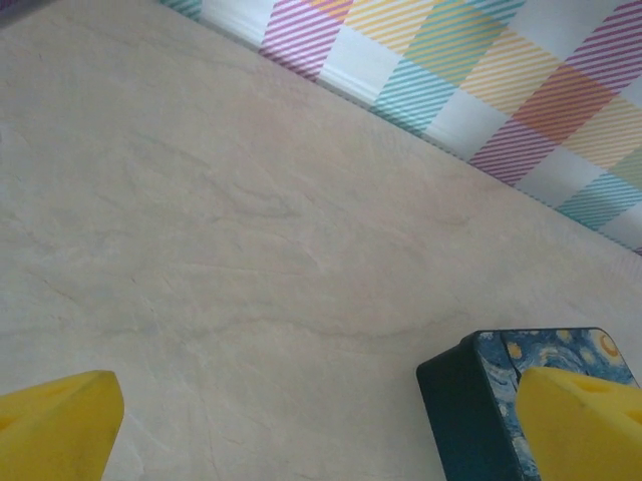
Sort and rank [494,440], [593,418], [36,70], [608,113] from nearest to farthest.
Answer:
[593,418] < [494,440] < [36,70] < [608,113]

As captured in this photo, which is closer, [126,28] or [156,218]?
[156,218]

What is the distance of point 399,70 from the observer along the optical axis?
523 millimetres

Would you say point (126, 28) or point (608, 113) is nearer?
point (126, 28)

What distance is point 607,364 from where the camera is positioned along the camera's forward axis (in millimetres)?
332

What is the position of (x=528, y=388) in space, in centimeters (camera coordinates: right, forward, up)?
(4.9, 8.9, -3.4)

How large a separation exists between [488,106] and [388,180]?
194 millimetres

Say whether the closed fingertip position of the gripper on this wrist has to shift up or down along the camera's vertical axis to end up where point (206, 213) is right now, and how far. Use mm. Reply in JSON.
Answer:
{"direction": "up", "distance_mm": 60}

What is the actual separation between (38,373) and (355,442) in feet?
0.70

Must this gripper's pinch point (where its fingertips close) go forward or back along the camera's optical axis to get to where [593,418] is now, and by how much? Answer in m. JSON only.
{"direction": "back", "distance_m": 0.024}

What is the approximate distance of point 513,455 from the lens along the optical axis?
9.76 inches

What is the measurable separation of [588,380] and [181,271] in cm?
27.8

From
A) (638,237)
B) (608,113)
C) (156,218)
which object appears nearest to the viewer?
(156,218)

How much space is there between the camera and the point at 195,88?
0.43 metres

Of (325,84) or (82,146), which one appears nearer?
(82,146)

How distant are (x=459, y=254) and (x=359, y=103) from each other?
0.26 metres

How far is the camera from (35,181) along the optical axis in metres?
0.30

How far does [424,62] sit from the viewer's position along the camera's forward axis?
0.51 metres

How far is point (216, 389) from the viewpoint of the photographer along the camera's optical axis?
0.27 m

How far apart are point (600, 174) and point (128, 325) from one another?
2.146ft

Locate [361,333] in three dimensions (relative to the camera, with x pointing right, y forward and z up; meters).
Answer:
(0.040, 0.343, -0.080)

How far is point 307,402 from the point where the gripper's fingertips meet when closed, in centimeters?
21.4

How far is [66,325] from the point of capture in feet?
0.83

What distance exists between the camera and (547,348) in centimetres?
31.4

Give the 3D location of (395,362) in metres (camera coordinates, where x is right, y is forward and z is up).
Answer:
(0.070, 0.340, -0.104)

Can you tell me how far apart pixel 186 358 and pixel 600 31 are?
0.56m

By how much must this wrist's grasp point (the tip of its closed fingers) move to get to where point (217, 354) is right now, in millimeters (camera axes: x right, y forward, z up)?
(-71, 190, -46)
